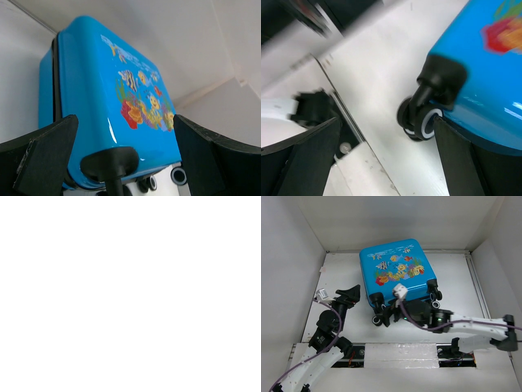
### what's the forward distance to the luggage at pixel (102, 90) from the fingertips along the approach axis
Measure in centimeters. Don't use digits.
Eleven centimetres.

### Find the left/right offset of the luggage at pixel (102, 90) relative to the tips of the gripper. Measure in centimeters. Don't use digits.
Five centimetres left.

